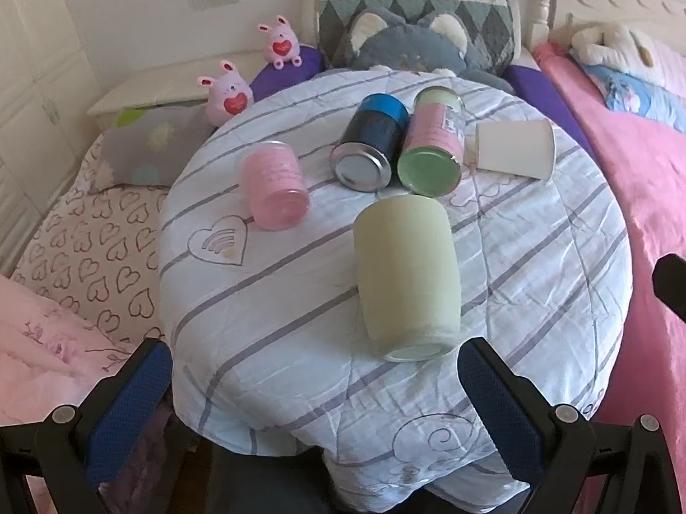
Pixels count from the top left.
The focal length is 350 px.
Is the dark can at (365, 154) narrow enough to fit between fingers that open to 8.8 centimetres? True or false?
True.
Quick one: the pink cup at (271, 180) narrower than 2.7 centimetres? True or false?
False.
